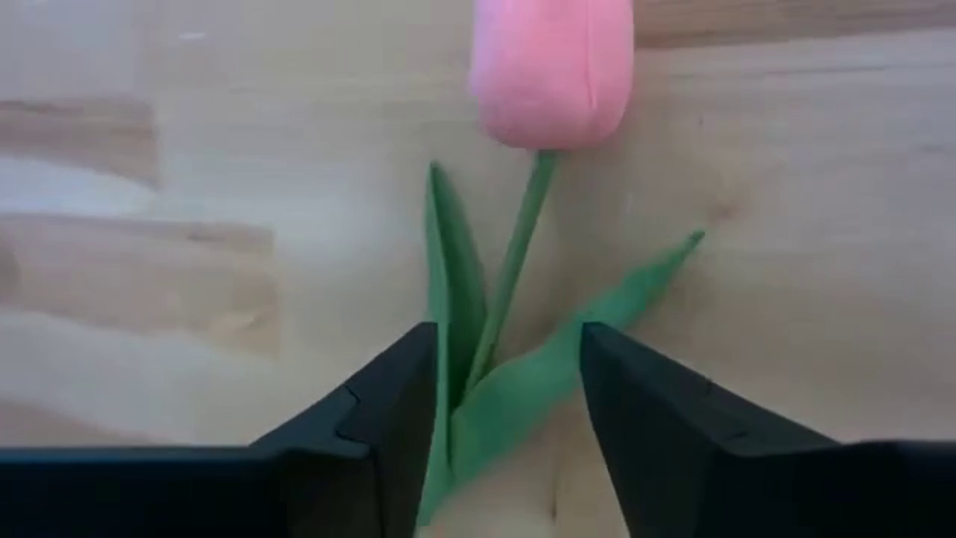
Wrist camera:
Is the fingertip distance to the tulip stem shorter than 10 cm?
Yes
